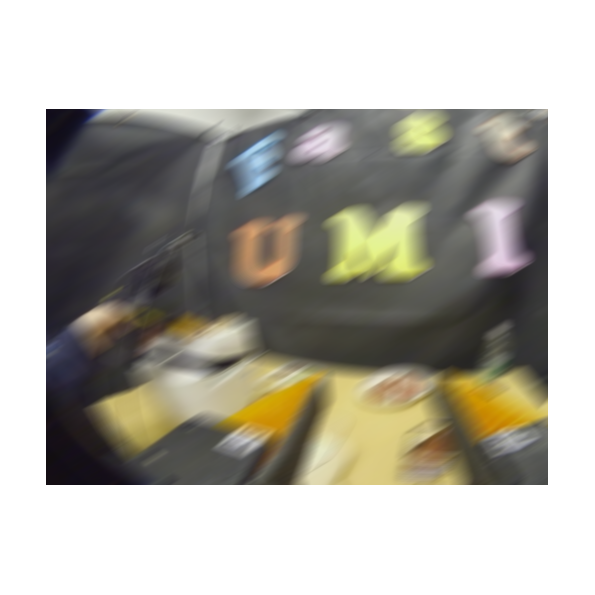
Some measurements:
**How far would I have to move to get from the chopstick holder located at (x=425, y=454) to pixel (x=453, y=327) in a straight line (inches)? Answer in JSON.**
{"answer_in": 24.3}

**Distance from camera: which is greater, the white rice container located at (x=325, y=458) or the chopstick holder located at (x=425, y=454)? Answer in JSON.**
{"answer": "white rice container"}

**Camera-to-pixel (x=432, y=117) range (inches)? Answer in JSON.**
{"answer_in": 24.8}

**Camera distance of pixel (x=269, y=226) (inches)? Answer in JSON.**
{"answer_in": 39.5}

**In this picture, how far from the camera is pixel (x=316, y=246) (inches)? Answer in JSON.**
{"answer_in": 36.2}

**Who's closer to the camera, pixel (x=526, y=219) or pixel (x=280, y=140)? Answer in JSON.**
{"answer": "pixel (x=526, y=219)"}

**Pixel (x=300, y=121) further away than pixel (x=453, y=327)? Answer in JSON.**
{"answer": true}

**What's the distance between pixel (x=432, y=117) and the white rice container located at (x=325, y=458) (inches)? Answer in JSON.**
{"answer_in": 53.7}

